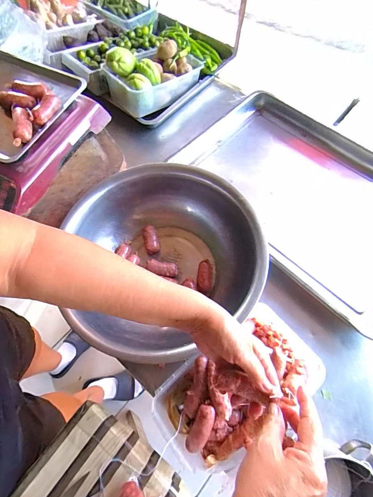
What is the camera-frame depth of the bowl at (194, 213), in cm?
53.9
